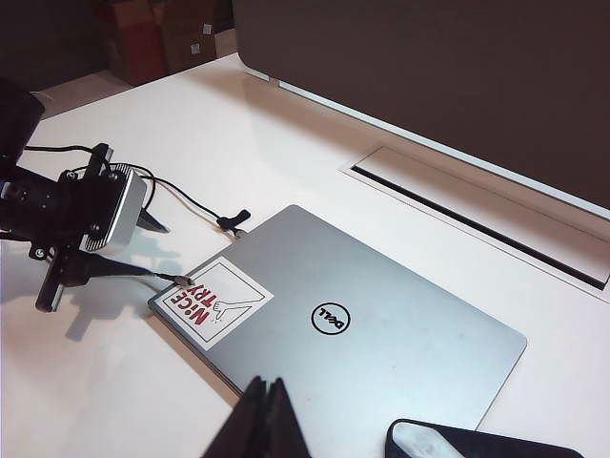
Question: Between the laptop near (362,334) and the surface at (57,60), how far is it? A rough figure will do.
Answer: 120 in.

Question: Does the laptop near (362,334) sit beyond the 40 in mark from the camera? Return a boolean.
Answer: False

Question: Check whether the distance from the camera to the surface at (540,31) exceeds 10 in. Return a boolean.
Answer: True

Question: I'd like to know how much farther the surface at (133,50) is than the surface at (115,337) from where the camera is. A rough figure will do.
Answer: 84 in.

